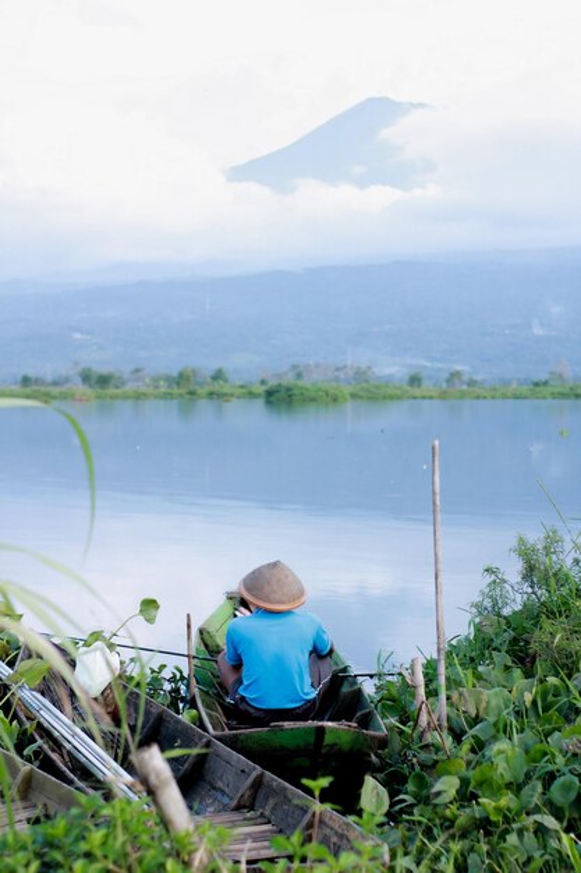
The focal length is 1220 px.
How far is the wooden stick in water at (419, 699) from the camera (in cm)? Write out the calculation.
Edge pixels: (414, 657), (426, 740)
Real size ≈ 38.3 cm
Size in pixels = √((426 − 414)² + (740 − 657)²) = 84 px
Distance from the camera = focal length × real size ÷ size in pixels = 1220 × 38.3 ÷ 84 = 556.3 cm
